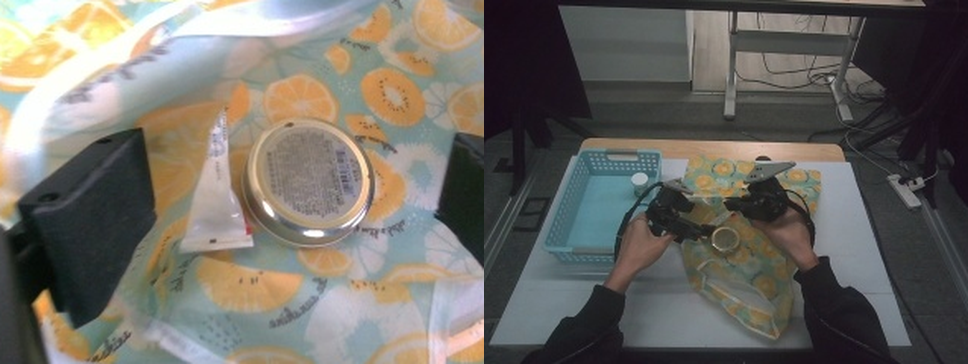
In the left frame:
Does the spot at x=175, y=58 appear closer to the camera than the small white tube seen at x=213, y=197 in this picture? Yes.
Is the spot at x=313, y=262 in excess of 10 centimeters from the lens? Yes.
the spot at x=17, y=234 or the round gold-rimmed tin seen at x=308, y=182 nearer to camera spot at x=17, y=234
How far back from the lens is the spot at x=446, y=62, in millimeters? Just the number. 259
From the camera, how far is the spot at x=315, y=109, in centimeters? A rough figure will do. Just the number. 23
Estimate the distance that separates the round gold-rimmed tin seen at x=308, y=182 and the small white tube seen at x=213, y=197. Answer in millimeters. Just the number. 49
